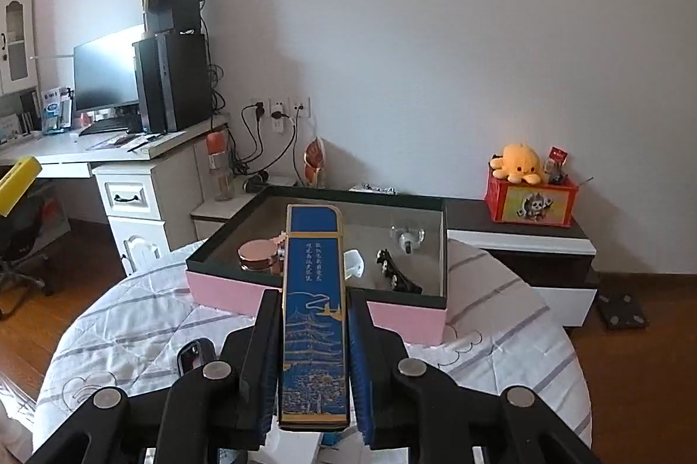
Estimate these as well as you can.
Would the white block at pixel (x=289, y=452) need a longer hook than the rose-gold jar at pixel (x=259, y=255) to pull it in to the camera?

no

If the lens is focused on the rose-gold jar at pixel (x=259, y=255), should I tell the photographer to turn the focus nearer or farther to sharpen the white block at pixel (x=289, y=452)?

nearer

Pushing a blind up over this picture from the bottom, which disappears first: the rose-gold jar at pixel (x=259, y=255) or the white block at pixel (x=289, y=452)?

the white block

